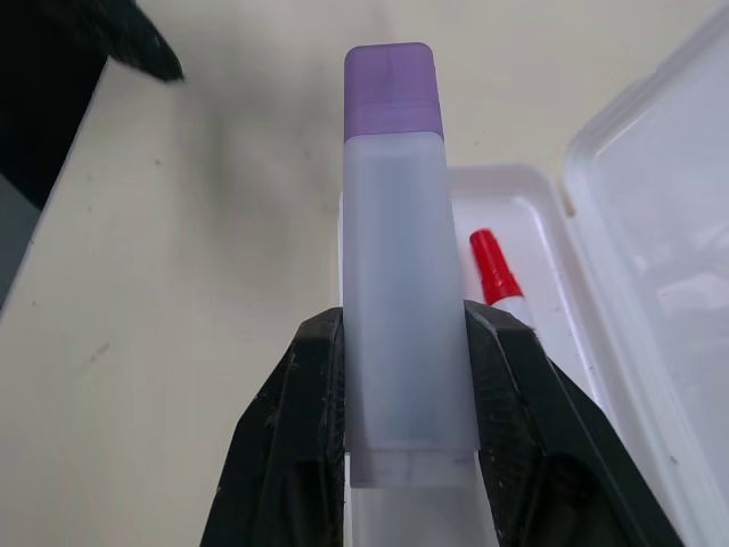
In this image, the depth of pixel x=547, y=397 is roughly 6.4 centimeters.
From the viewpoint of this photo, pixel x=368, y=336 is 8.9 centimeters away.
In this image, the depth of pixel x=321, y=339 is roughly 7.8 centimeters.
